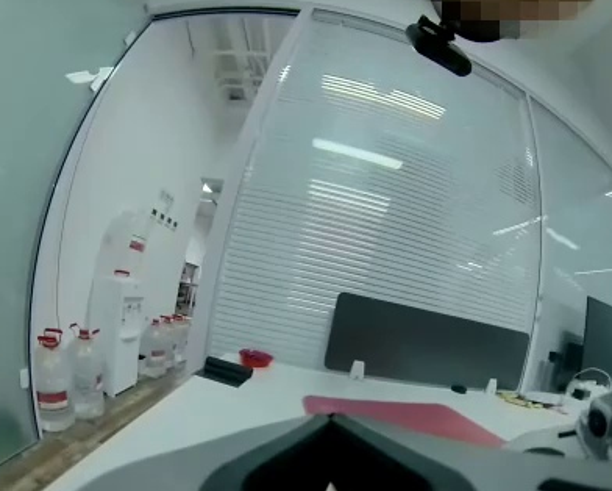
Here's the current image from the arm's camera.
Prompt: Tell me which of the point at (288, 232) and the mat at pixel (403, 419) is more distant from the lens. Tell me briefly.
Response: It would be the point at (288, 232).

Prompt: What is the depth value of the point at (164, 272)? Tell me briefly.
Response: The camera is 7.7 ft from the point at (164, 272).

Prompt: i need the depth for the point at (181, 244)
Tell me briefly.
Response: Around 8.7 ft.

Prompt: Tell me the distance from the viewpoint to the point at (227, 291). Tell me briefly.
Response: About 2.4 ft.

Prompt: The point at (161, 229) — depth? Tell me briefly.
Response: Estimated at 7.3 ft.

Prompt: Check the photo: how much farther is the point at (142, 186) than the point at (270, 397)? Tell me briefly.
Response: My estimate is 4.9 ft.

